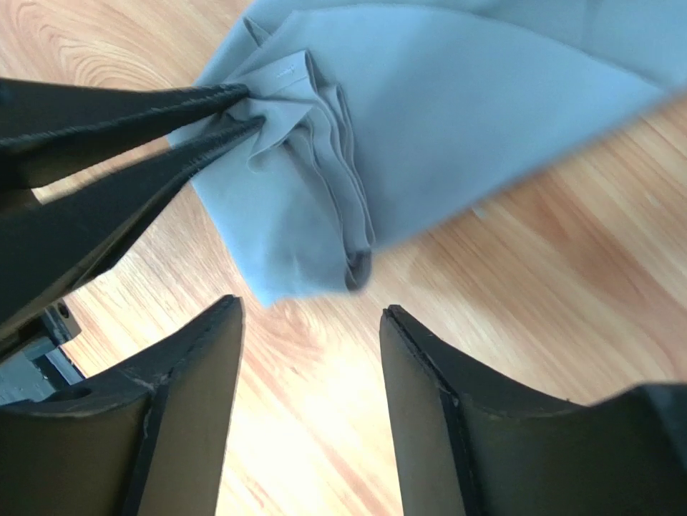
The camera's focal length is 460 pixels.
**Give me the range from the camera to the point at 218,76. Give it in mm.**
157 mm from the camera.

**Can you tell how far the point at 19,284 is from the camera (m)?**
About 0.083 m from the camera.

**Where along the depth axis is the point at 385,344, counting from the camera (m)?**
Close to 0.135 m.

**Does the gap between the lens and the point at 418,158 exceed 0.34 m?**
no

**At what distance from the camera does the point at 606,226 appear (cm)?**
The camera is 13.4 cm from the point at 606,226.

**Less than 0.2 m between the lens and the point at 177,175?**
yes

